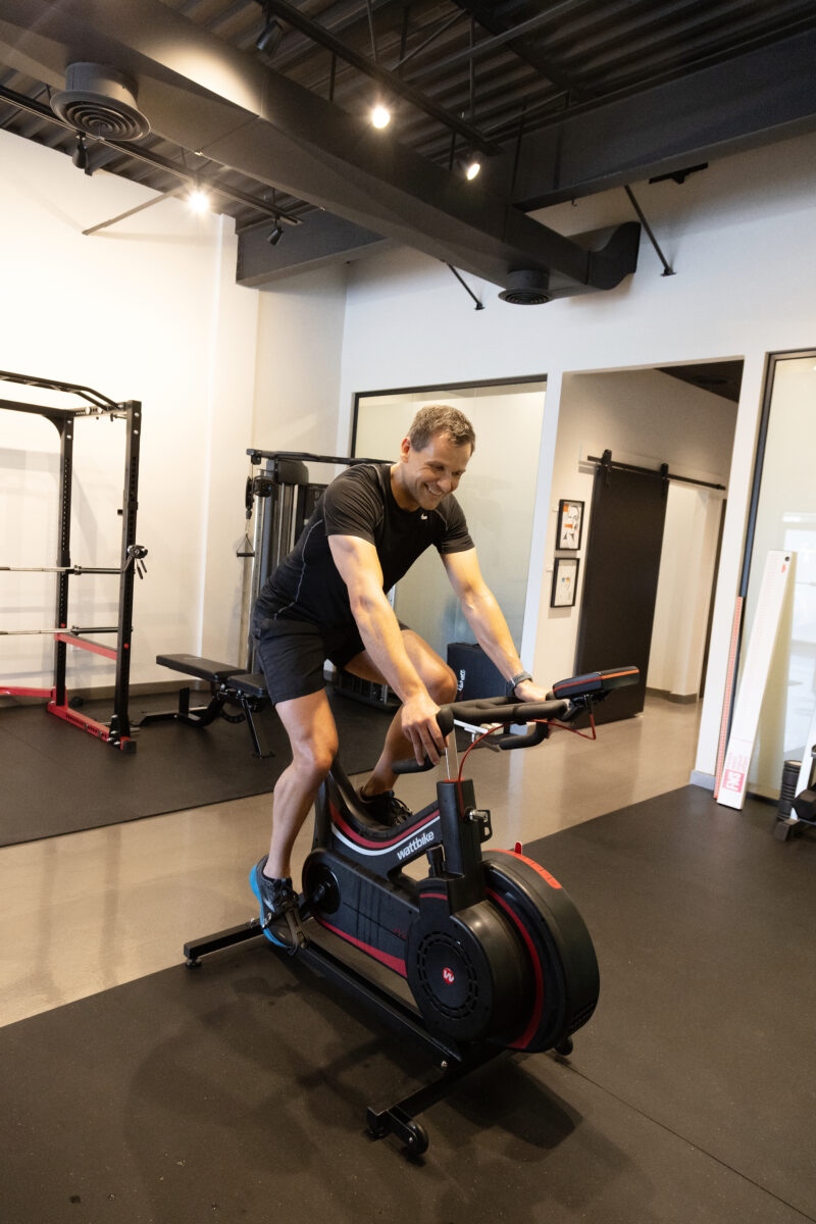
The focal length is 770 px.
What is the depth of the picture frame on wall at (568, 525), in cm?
551.6
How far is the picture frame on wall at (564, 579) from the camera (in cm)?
557.4
